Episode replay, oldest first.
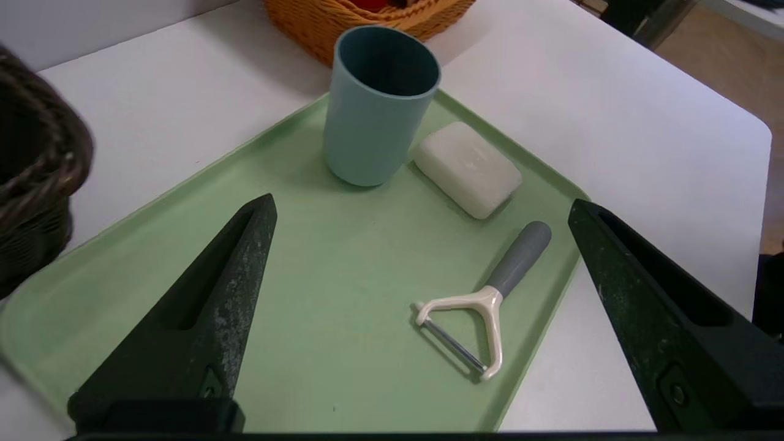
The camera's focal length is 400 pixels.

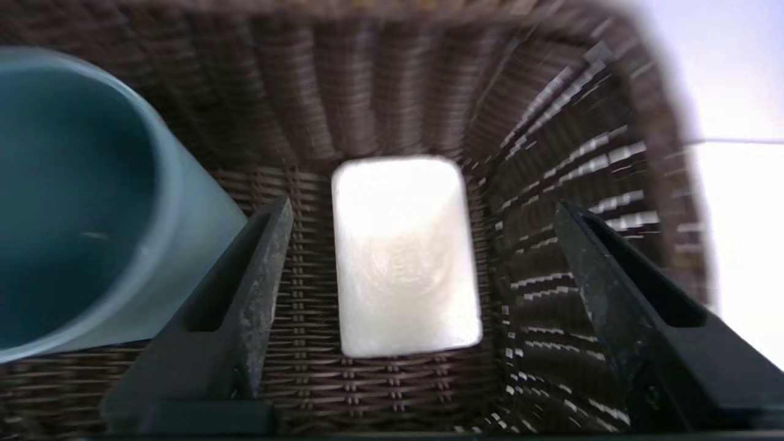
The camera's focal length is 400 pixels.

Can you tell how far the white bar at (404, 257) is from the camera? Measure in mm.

172 millimetres

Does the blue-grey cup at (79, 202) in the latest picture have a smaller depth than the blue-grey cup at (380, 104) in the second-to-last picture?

Yes

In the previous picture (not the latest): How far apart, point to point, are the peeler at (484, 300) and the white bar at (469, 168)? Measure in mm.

113 millimetres

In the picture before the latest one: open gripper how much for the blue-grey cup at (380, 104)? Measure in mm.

66 millimetres

